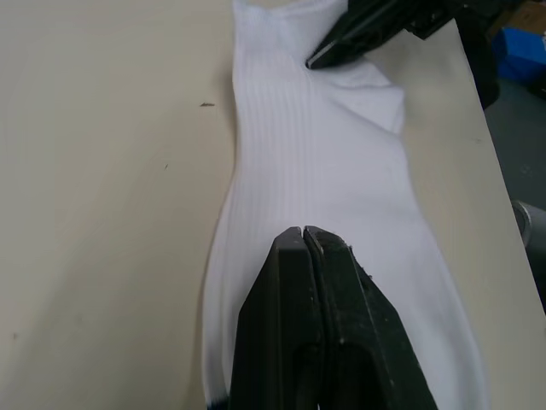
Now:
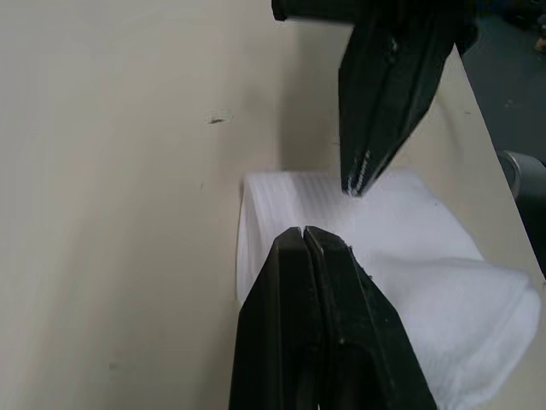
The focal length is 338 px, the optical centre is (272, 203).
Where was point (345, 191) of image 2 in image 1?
moved
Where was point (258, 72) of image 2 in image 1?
hidden
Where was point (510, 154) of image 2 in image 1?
[522, 204]
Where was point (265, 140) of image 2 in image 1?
hidden
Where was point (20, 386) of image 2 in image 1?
out of view
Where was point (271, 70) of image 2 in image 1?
hidden
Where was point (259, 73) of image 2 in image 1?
hidden
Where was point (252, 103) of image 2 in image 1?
hidden
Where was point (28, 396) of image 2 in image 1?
out of view
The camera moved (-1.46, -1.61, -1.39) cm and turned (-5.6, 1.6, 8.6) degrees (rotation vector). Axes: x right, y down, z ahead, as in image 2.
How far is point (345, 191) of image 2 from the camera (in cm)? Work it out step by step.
Match in image 1: it moved, so can't triangulate
Depth by eye ≈ 11.5 cm
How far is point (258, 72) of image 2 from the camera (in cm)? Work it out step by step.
Match in image 1: hidden, so can't triangulate
Depth by eye ≈ 23.6 cm
